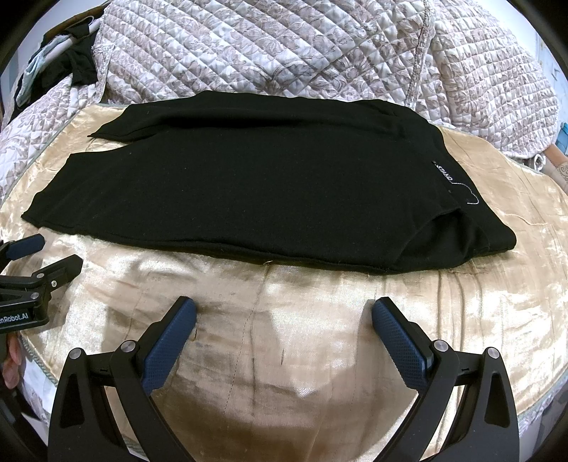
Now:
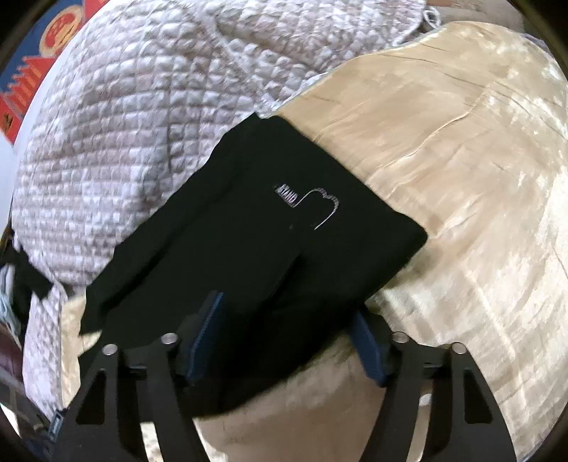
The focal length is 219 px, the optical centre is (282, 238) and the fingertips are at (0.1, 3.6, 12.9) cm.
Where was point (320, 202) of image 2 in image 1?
[468, 193]
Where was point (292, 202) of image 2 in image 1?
[449, 179]
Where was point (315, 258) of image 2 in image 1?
[469, 216]
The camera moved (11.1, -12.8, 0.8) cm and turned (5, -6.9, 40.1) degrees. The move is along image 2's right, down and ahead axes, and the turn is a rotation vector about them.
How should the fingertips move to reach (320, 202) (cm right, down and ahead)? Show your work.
In image 1: (468, 193)
Lens distortion: too large to triangulate
Depth by eye ~ 14.1 cm
Right of the camera = (x - centre x) * depth / focal length = (320 - 282) * 14.1 / 219 = 2.4 cm
Down from the camera = (y - centre y) * depth / focal length = (202 - 238) * 14.1 / 219 = -2.3 cm
From the fingertips = (right, down, depth) - fingertips = (2.4, -2.3, 14.1) - (0.1, 3.6, 12.9) = (2.3, -5.9, 1.2) cm
Would closing now pinch that exact spot? no
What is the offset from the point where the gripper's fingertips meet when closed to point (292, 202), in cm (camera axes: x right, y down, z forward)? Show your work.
In image 1: (449, 179)
Lens distortion: too large to triangulate
Depth by eye ~ 15.8 cm
Right of the camera = (x - centre x) * depth / focal length = (292 - 282) * 15.8 / 219 = 0.7 cm
Down from the camera = (y - centre y) * depth / focal length = (202 - 238) * 15.8 / 219 = -2.6 cm
From the fingertips = (right, down, depth) - fingertips = (0.7, -2.6, 15.8) - (0.1, 3.6, 12.9) = (0.6, -6.2, 2.9) cm
Would closing now pinch that exact spot? no
